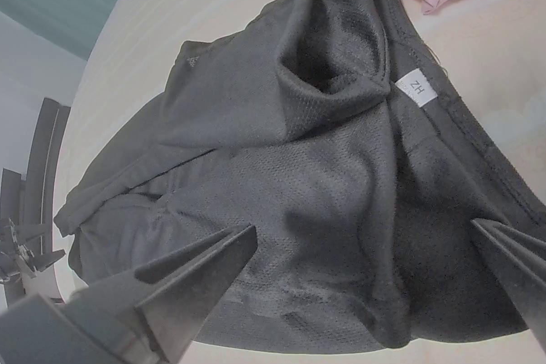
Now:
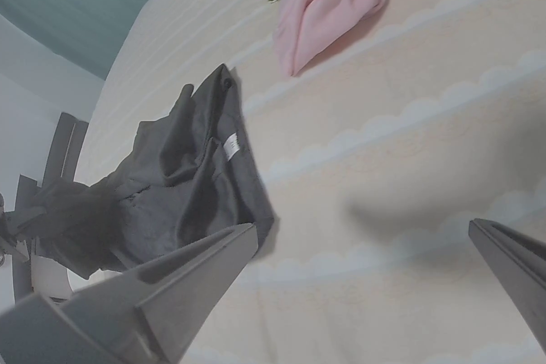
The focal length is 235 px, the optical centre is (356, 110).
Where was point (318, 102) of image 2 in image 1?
[485, 48]
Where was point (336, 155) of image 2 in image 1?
[543, 125]
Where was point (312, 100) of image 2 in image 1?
[474, 46]
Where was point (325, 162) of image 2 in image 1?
[527, 135]
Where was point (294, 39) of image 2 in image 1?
out of view
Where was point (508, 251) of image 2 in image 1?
on the gripper
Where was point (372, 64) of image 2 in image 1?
out of view
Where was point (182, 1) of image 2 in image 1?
out of view
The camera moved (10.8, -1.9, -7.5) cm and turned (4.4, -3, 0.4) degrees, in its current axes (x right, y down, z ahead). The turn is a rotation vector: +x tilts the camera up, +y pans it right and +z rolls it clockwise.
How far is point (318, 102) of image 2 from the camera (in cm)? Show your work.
Same point in image 1: (485, 48)
Lens distortion: too large to triangulate
Depth ≈ 19.0 cm
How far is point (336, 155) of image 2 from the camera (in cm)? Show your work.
Same point in image 1: (543, 125)
Lens distortion: too large to triangulate
Depth ≈ 16.4 cm
